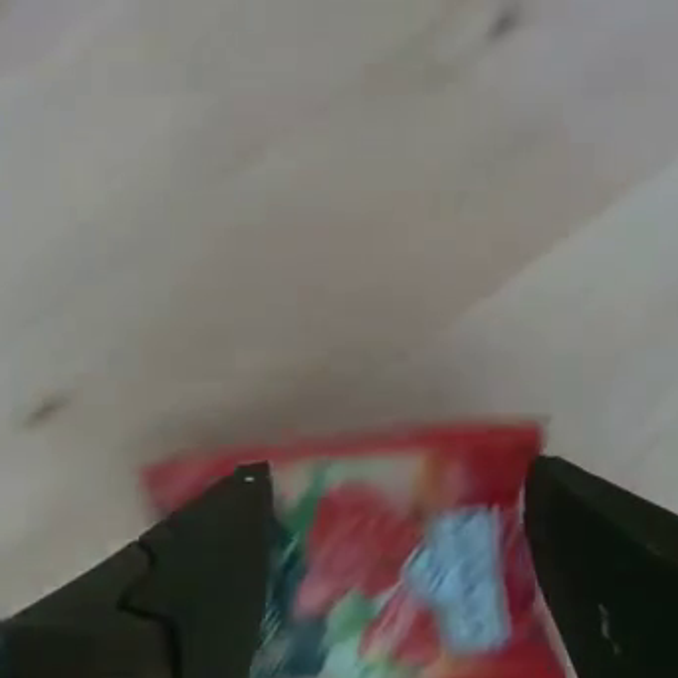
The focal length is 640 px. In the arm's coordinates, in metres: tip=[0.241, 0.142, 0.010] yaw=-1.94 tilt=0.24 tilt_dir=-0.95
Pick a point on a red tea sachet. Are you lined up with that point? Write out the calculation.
Red tea sachet: pixel (387, 565)
Where the gripper would land: (372, 444)
Error right in the image ≈ 0.003 m
Error up in the image ≈ -0.024 m
Image right, in the arm's axes = (cos(yaw), sin(yaw)) = (cos(-1.94), sin(-1.94)) = (-0.361, -0.933)
Image up, in the arm's axes = (-sin(yaw), cos(yaw)) = (0.933, -0.361)
Move = error right × image right + error up × image up = 0.003 × (-0.361, -0.933) + (-0.024) × (0.933, -0.361) = (-0.023, 0.006) m
New position = tip + move = (0.241, 0.142) + (-0.023, 0.006) = (0.218, 0.148) m
Length of the move = √((-0.023)² + 0.006²) = 0.024 m
Lined up (within 0.02 m)? 0.024 ≥ 0.02, so no
